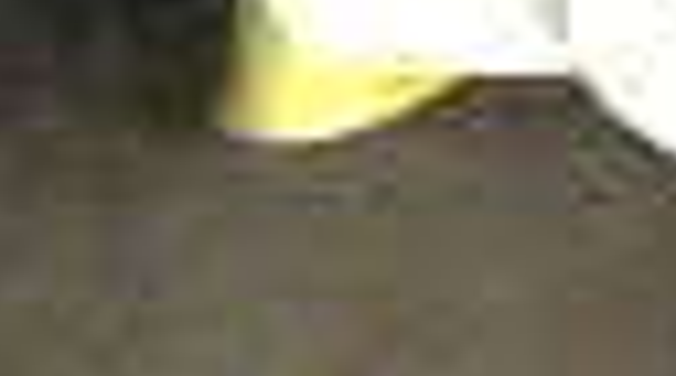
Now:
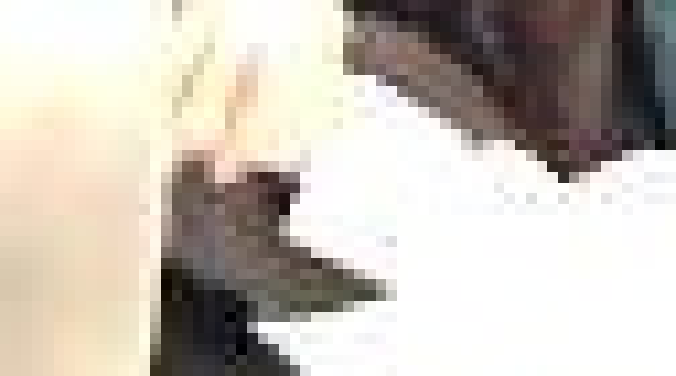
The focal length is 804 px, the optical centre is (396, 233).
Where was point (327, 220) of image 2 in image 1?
out of view
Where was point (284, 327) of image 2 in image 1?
out of view
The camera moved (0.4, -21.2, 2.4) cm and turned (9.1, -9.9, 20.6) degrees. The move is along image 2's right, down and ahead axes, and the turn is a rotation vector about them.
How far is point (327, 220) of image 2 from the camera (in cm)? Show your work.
Match in image 1: out of view, so can't triangulate
Estimated depth: about 41.8 cm
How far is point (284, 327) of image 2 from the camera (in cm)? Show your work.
Match in image 1: out of view, so can't triangulate
Estimated depth: about 58.8 cm
